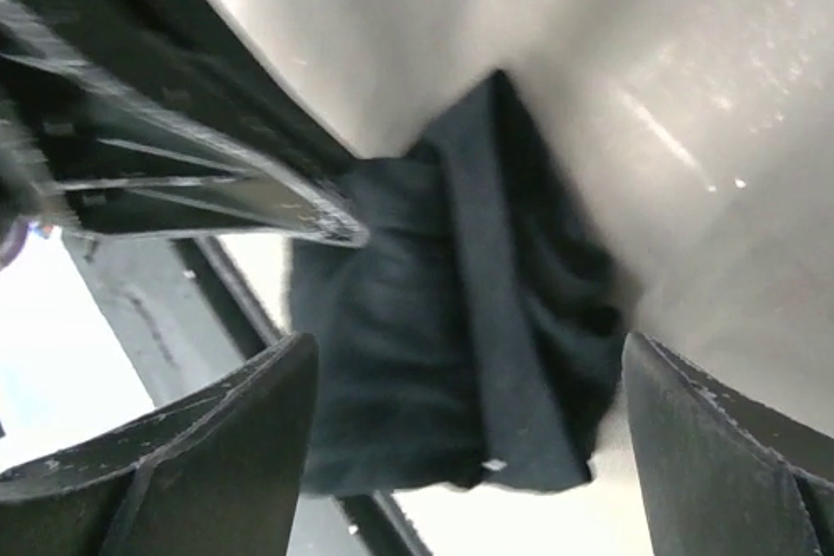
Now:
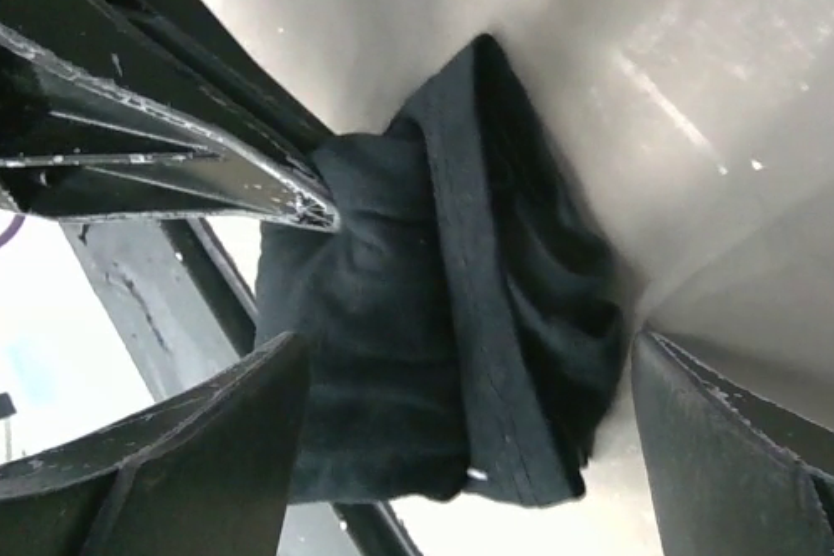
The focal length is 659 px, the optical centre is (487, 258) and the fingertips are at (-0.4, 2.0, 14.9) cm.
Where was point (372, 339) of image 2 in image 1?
[398, 344]
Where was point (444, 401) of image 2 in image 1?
[464, 398]
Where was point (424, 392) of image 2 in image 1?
[446, 391]
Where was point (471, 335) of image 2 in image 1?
[489, 338]
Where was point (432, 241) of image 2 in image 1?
[452, 254]
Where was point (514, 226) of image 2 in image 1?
[526, 239]
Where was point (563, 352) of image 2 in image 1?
[573, 351]
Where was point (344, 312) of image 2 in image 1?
[371, 320]
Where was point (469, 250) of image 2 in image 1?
[487, 261]
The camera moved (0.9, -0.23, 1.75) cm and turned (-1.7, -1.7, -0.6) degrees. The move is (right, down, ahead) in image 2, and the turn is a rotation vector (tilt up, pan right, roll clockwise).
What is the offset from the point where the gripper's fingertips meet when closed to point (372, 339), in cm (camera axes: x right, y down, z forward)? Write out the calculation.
In image 1: (398, 344)
Lens distortion: small
Corrected for the turn = (398, 344) rotated by (1.7, 1.7, 0.6) degrees = (417, 323)
Parallax in x = 417 − 372 = 45 px
Pixels from centre = 417 − 487 = -70 px
Depth = (focal length × move right − pixels from centre × move ahead) ÷ parallax = (659 × 0.9 − (-70) × 1.75) ÷ 45 = (593.1 − (-122.5)) ÷ 45 = 715.6 ÷ 45 = 15.9 cm
Right of the camera = (x − centre x) × depth ÷ focal length = (372 − 487) × 15.9 ÷ 659 = -2.8 cm
Down from the camera = (y − centre y) × depth ÷ focal length = (339 − 258) × 15.9 ÷ 659 = 2.0 cm
From the fingertips = (right, down, depth) − fingertips = (-2.8, 2.0, 15.9) − (-0.4, 2.0, 14.9) = (-2.4, 0.0, 1.0) cm
Would closing now pinch that exact spot? maybe
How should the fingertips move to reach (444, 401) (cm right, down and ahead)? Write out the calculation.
In image 1: (464, 398)
Lens distortion: small
Corrected for the turn = (464, 398) rotated by (1.7, 1.7, 0.6) degrees = (482, 377)
Parallax in x = 482 − 444 = 38 px
Pixels from centre = 482 − 487 = -5 px
Depth = (focal length × move right − pixels from centre × move ahead) ÷ parallax = (659 × 0.9 − (-5) × 1.75) ÷ 38 = (593.1 − (-8.75)) ÷ 38 = 601.85 ÷ 38 = 15.8 cm
Right of the camera = (x − centre x) × depth ÷ focal length = (444 − 487) × 15.8 ÷ 659 = -1.0 cm
Down from the camera = (y − centre y) × depth ÷ focal length = (401 − 258) × 15.8 ÷ 659 = 3.4 cm
From the fingertips = (right, down, depth) − fingertips = (-1.0, 3.4, 15.8) − (-0.4, 2.0, 14.9) = (-0.6, 1.4, 0.9) cm
Would closing now pinch that exact spot? maybe
